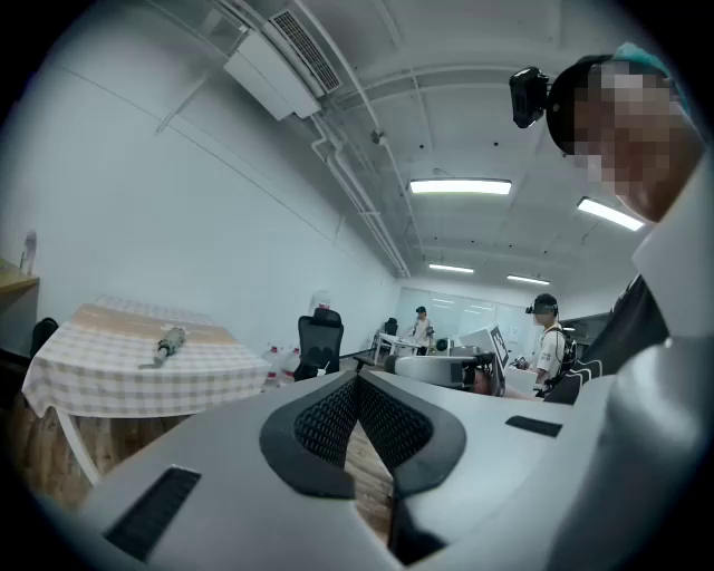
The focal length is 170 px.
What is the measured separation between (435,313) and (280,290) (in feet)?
15.103

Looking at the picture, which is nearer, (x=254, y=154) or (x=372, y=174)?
(x=254, y=154)

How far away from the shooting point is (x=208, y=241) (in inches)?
41.20

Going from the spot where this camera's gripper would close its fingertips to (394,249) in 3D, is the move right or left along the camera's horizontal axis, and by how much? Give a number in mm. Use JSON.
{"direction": "right", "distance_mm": 823}

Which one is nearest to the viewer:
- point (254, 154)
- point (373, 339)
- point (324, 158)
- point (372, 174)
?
point (254, 154)

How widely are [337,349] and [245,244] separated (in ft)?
4.198

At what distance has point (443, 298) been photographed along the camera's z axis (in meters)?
4.917

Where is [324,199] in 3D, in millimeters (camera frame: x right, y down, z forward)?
(-455, -1164, 2132)

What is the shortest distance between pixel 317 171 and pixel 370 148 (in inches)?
31.42

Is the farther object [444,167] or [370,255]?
[370,255]

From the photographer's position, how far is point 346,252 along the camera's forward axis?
113.37 inches

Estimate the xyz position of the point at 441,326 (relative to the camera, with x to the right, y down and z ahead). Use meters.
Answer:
(2.567, 1.295, 4.767)

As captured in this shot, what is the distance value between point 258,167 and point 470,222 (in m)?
3.820

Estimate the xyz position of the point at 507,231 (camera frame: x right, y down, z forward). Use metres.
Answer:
(3.248, -1.147, 2.854)

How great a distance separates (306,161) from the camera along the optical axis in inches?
67.03

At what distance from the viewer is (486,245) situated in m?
3.737

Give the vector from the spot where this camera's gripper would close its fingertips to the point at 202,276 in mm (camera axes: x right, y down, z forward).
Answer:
(-1238, -118, 948)

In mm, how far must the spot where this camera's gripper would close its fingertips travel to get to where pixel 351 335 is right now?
3666

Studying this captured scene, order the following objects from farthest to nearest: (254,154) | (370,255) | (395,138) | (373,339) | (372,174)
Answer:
(373,339)
(370,255)
(372,174)
(395,138)
(254,154)

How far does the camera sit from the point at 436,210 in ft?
10.201

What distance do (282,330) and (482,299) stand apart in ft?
17.684

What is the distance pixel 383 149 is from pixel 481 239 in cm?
325.1

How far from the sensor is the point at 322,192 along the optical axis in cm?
208.6

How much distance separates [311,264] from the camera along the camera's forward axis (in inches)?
86.57

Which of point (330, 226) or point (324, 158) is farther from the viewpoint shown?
point (330, 226)

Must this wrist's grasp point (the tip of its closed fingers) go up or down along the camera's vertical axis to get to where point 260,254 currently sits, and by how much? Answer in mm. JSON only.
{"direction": "up", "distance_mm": 343}

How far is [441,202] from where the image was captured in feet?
9.263
